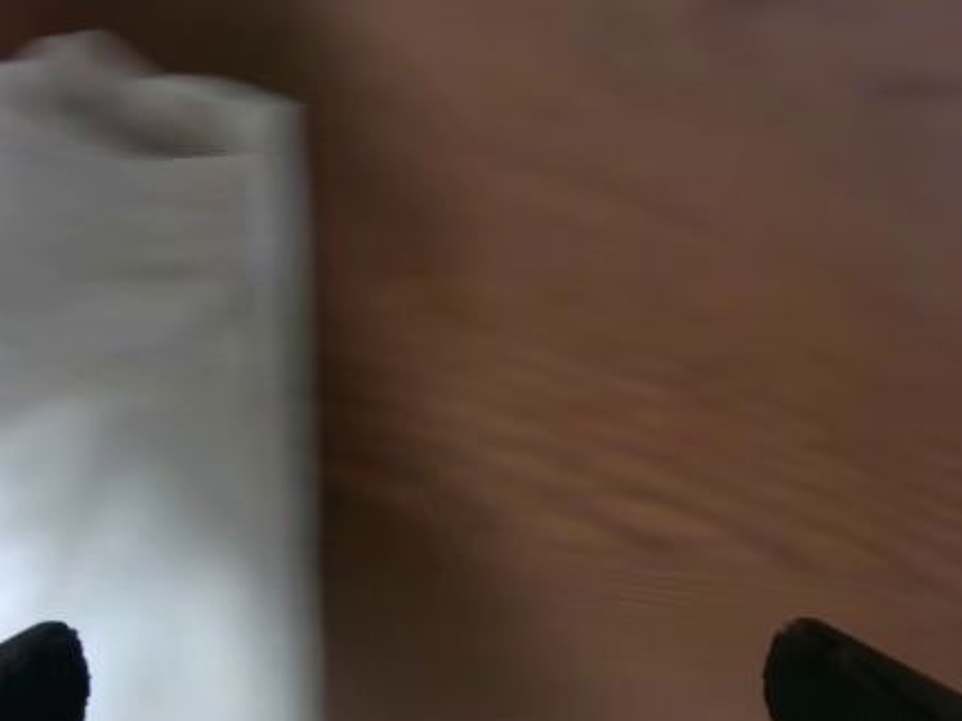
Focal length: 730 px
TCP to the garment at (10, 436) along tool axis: 92 mm
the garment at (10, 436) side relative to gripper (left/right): left
